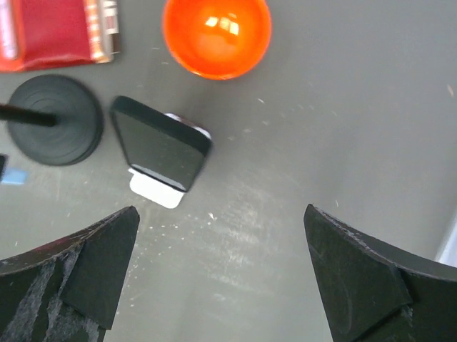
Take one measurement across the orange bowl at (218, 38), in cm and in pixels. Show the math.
Actual size ≈ 11.1 cm
Edges: (165, 39), (269, 39)
Size in the image = 269 - 165 = 104 px
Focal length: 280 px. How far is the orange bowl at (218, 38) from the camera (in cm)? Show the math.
Distance = focal length * actual size / size in the image = 280 * 11.1 / 104 = 29.9 cm
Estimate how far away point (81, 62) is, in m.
0.331
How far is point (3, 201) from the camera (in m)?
0.354
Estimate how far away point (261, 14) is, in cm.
30.0
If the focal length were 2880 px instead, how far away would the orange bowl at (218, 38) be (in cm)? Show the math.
Distance = focal length * actual size / size in the image = 2880 * 11.1 / 104 = 307.4 cm
